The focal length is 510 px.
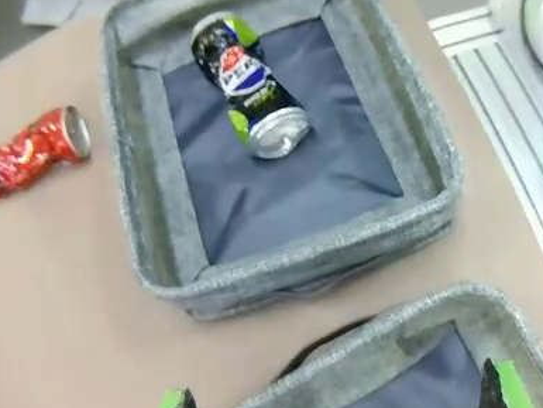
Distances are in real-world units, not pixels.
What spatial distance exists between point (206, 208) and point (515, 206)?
0.25 metres

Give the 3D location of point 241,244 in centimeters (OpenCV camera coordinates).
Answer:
(-2.3, 3.2, 39.8)

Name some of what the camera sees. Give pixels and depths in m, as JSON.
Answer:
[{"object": "crushed shiny red can", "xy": [31, 151], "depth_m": 0.448}]

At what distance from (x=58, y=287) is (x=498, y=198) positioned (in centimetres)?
38.6

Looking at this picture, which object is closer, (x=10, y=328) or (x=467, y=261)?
(x=467, y=261)

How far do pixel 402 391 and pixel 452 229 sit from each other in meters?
0.13

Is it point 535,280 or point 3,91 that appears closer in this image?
point 535,280

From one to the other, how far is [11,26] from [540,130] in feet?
6.76

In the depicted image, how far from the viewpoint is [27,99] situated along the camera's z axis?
1.726 feet

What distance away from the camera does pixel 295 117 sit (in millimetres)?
387

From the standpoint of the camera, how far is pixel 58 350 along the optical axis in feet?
1.36

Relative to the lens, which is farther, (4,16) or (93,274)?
(4,16)

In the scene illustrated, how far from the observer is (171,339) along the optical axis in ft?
1.30

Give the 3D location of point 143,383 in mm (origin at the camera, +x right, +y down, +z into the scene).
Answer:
(-106, 142, 388)

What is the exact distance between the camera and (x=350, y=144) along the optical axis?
0.41 meters

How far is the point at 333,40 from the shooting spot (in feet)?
1.49

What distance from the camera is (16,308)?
1.435 ft

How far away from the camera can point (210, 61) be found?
16.59 inches
